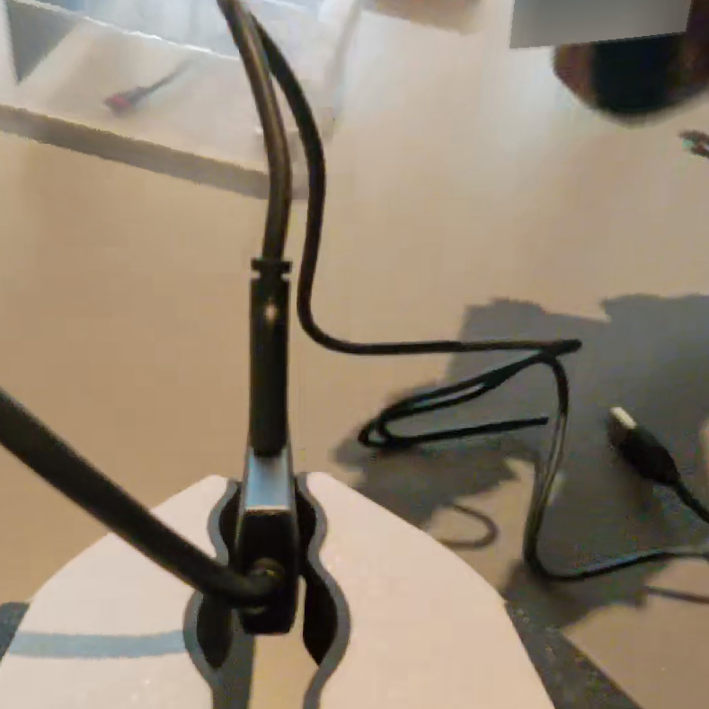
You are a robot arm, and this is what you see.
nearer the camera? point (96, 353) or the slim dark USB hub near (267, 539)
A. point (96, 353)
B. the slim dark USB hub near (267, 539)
B
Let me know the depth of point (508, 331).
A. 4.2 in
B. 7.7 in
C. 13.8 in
C
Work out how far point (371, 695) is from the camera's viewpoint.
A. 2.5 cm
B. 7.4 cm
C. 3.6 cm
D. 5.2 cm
B
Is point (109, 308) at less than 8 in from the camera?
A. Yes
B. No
B
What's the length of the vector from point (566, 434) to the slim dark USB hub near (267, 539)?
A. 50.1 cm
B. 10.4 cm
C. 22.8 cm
C
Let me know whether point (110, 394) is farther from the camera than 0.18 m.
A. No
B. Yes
B
